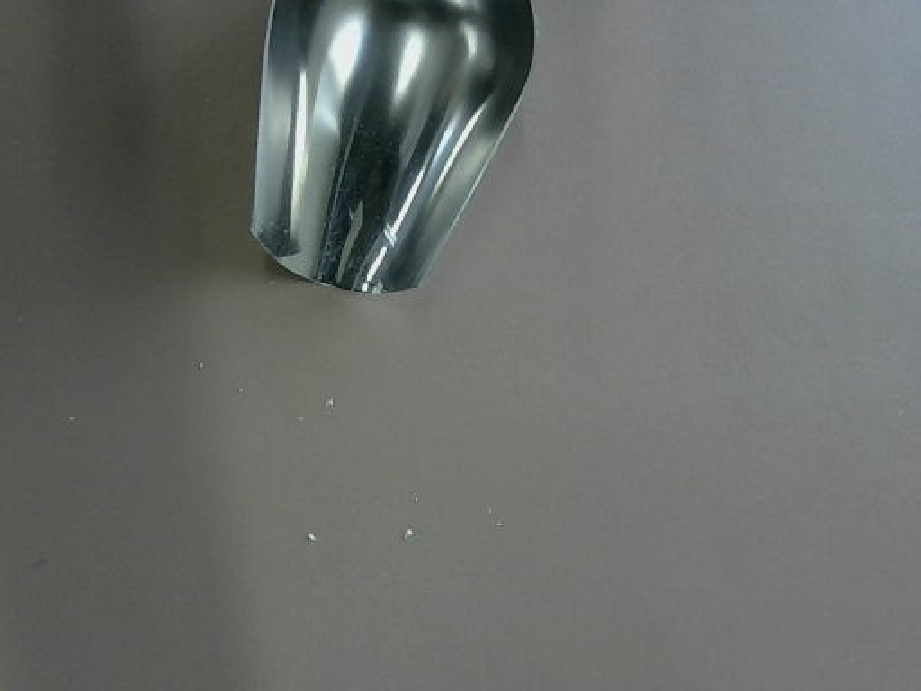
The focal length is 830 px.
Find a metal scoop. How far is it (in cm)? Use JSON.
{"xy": [402, 33], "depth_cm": 31.0}
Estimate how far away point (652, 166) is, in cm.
35.0
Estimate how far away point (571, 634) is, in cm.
34.8
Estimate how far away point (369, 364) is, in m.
0.339
